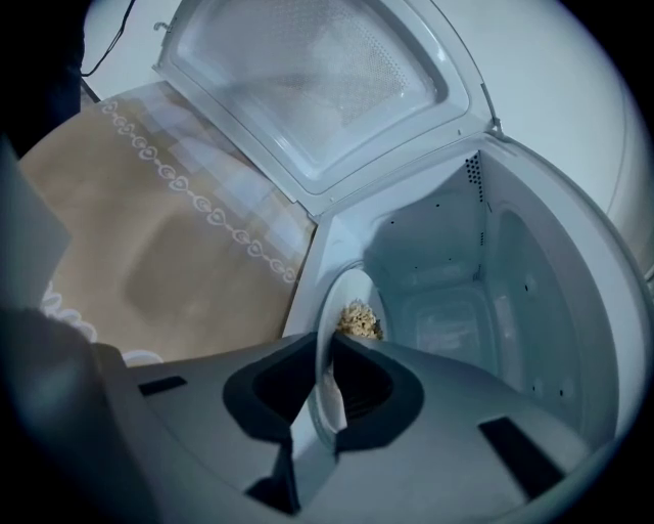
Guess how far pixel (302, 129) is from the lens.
~134 millimetres
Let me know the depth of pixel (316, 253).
~171 millimetres
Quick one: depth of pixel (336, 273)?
~171 millimetres
